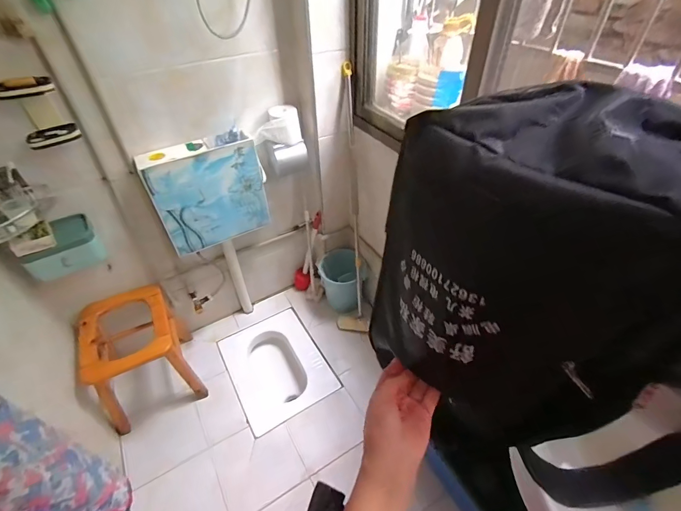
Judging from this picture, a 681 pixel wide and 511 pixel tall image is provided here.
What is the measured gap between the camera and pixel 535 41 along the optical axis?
34.37 inches

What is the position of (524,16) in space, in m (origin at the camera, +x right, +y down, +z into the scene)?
(0.443, -0.578, 0.848)

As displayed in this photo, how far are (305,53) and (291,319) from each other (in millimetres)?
1149

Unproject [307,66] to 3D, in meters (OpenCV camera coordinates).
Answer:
(-0.108, -0.620, 1.147)

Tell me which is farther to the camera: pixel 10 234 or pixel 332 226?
pixel 332 226

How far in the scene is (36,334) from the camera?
1.03m

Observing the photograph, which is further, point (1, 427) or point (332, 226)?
point (332, 226)

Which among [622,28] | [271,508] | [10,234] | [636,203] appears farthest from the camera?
[622,28]

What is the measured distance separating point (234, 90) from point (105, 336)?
39.23 inches

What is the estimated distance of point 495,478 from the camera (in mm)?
1060

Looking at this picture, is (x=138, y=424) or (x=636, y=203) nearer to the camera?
(x=636, y=203)

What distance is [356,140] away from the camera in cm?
133.1

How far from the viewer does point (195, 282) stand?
1.48 m

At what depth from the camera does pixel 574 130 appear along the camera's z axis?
30.0 centimetres

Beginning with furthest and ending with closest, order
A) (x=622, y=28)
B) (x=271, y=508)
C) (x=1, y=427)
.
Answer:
(x=622, y=28) → (x=271, y=508) → (x=1, y=427)

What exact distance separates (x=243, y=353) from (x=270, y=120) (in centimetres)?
102.7

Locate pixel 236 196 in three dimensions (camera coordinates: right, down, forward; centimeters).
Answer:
(-38.7, -21.8, 129.7)

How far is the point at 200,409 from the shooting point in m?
1.43

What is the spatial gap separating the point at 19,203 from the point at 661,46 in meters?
2.13

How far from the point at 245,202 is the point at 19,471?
98.5 cm

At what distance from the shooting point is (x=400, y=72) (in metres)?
1.15

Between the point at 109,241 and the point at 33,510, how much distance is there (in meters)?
0.90

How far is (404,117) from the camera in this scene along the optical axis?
1198mm
